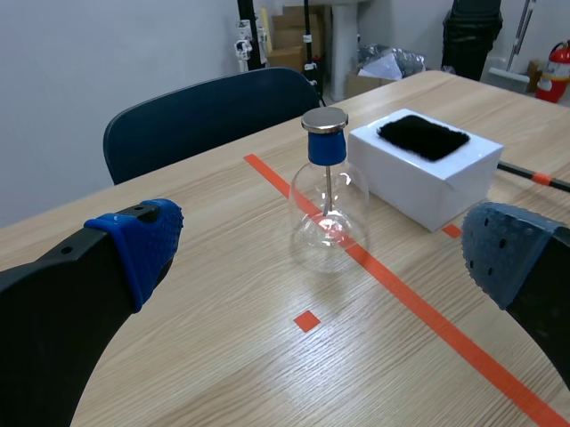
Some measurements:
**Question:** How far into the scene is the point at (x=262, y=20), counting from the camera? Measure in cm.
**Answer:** Around 212.7 centimeters.

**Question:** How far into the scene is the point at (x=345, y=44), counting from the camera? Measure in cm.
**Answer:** Around 230.4 centimeters.

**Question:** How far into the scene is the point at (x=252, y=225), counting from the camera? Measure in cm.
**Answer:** Around 46.6 centimeters.

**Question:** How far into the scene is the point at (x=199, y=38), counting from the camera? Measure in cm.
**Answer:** Around 168.4 centimeters.

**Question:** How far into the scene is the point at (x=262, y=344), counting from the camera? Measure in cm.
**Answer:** Around 33.5 centimeters.

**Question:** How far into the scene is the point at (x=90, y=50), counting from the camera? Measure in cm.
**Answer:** Around 139.1 centimeters.

